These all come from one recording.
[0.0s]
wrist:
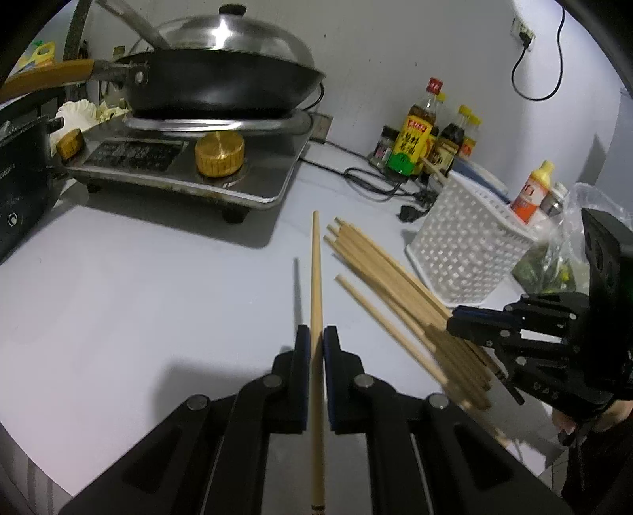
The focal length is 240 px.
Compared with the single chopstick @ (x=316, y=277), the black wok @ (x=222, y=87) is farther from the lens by 27 mm.
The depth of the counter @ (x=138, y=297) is 151 mm.
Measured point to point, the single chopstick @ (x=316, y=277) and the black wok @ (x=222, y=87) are 213 mm apart.
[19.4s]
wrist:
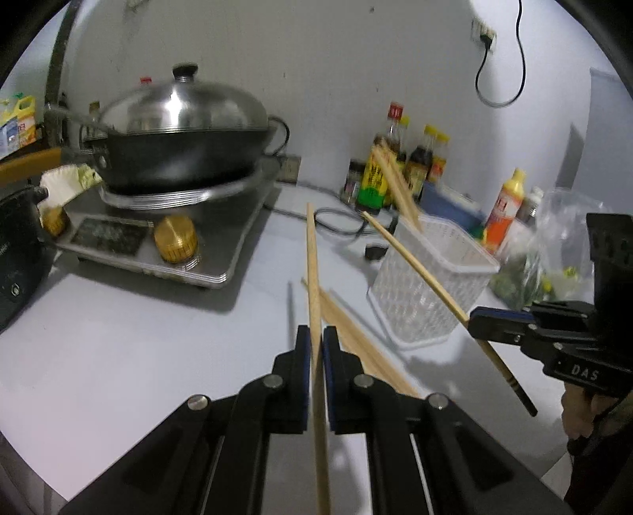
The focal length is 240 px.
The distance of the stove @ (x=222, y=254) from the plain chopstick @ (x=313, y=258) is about 95 mm.
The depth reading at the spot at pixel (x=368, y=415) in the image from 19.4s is 69 mm.
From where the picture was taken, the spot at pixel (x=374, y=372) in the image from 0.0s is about 164 mm away.
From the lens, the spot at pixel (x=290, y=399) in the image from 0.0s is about 72 mm away.
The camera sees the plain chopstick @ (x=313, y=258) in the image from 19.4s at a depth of 166 mm.
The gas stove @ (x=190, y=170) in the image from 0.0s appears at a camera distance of 170 mm.
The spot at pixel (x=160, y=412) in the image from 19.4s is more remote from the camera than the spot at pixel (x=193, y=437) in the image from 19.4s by 92 mm.
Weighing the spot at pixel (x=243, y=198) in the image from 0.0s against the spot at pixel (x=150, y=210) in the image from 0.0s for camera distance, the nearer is the spot at pixel (x=243, y=198) in the image from 0.0s.
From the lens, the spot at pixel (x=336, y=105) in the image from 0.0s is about 499 mm away.
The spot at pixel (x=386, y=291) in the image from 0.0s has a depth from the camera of 223 mm.
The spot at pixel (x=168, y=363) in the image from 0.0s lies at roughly 128 mm from the camera.
